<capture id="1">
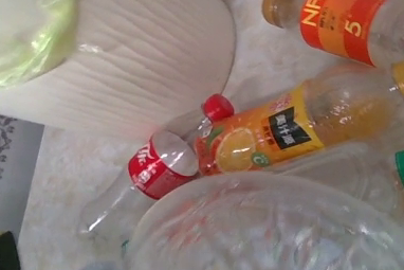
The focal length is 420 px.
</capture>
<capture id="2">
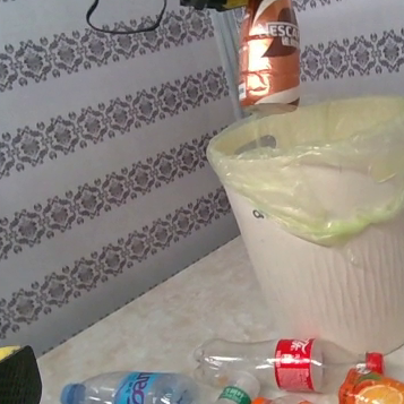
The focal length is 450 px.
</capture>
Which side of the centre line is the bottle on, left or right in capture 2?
right

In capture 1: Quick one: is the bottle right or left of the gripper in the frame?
right

